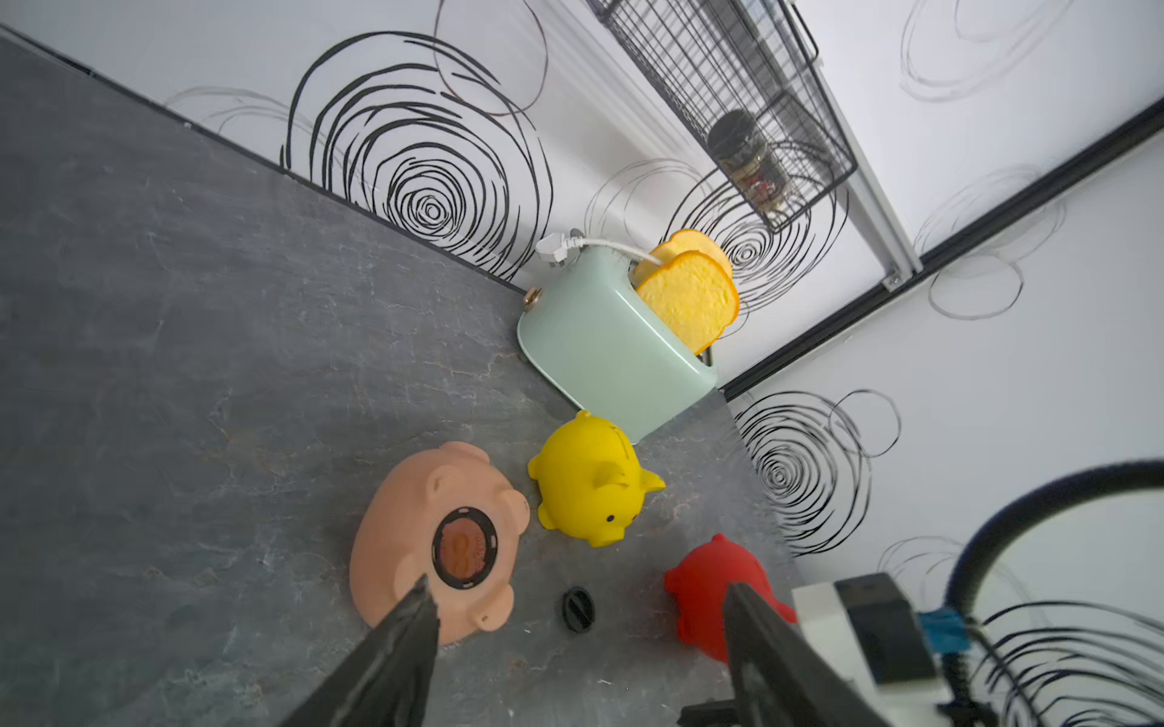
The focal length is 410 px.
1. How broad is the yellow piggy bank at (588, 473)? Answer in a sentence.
The breadth of the yellow piggy bank at (588, 473) is about 4.3 in.
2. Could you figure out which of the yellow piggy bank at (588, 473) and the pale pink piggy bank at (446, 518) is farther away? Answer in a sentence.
Of the pair the yellow piggy bank at (588, 473) and the pale pink piggy bank at (446, 518), the one farther out is the yellow piggy bank.
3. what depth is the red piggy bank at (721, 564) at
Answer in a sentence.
The estimated depth of the red piggy bank at (721, 564) from the camera is 17.6 in.
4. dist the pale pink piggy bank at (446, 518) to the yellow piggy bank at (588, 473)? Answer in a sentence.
A straight line from the pale pink piggy bank at (446, 518) to the yellow piggy bank at (588, 473) would be 6.1 in long.
